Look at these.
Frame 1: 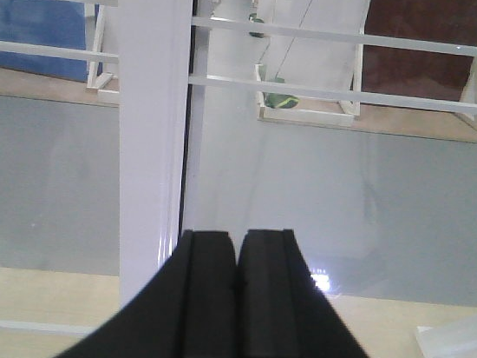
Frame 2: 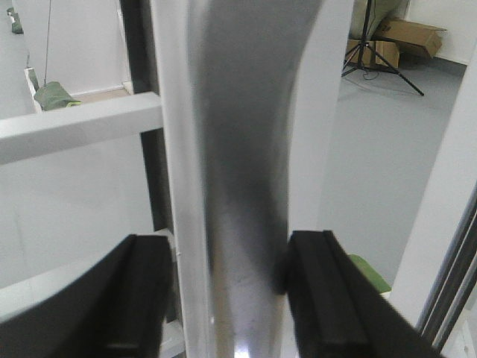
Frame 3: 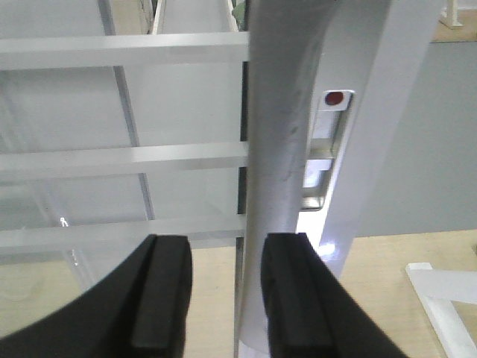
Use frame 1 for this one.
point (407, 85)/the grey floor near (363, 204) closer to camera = point (407, 85)
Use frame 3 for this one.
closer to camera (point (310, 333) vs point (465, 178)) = point (310, 333)
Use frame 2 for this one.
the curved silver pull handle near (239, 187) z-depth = 10.2 centimeters
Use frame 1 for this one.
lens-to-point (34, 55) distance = 49.5 centimeters
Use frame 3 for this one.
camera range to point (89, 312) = 7.9 centimeters
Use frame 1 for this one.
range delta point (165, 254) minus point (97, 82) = 8.8 centimeters
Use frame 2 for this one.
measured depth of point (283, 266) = 11.2 centimeters
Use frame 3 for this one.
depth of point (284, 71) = 22.1 centimeters
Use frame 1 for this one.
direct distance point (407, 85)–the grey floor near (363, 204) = 16.8 centimeters
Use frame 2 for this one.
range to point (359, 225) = 157.6 centimeters
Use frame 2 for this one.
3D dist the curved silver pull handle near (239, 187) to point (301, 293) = 3.2 centimeters
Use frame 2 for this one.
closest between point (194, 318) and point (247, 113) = point (247, 113)
